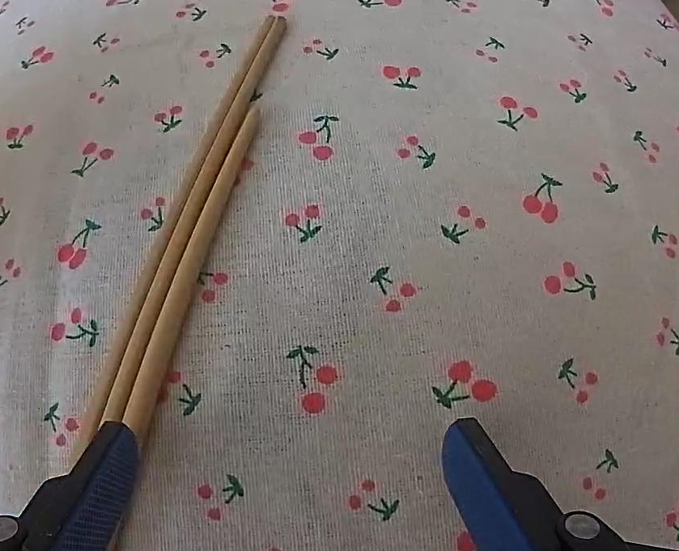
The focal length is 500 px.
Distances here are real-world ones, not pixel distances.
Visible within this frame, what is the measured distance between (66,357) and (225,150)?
82 mm

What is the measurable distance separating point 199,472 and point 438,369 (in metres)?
0.069

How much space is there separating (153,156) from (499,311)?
0.395 ft

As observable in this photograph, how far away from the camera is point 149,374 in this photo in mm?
128

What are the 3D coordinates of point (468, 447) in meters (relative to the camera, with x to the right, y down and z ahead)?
(0.029, 0.037, 0.102)

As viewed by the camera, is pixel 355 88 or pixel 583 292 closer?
pixel 583 292

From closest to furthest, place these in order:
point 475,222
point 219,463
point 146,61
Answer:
point 219,463 → point 475,222 → point 146,61

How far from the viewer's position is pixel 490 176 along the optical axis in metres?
0.152

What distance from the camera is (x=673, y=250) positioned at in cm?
14.3

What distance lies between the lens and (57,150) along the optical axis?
15.8 cm

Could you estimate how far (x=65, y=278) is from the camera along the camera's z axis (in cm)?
14.1

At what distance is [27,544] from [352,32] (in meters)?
0.187

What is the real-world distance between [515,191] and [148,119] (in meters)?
0.127

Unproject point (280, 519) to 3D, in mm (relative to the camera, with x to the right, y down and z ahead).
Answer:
(-14, 63, 117)

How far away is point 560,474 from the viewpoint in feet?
0.392

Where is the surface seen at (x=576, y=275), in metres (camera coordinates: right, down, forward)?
(0.072, -0.001, 0.140)

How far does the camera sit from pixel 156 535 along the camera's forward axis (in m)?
0.114

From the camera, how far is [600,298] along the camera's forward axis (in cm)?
13.7

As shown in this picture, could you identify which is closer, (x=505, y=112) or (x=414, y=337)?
(x=414, y=337)

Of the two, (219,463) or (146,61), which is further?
(146,61)

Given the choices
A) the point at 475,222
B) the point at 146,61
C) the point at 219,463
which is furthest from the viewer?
the point at 146,61

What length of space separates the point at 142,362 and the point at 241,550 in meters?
0.058

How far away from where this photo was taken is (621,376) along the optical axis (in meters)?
0.129
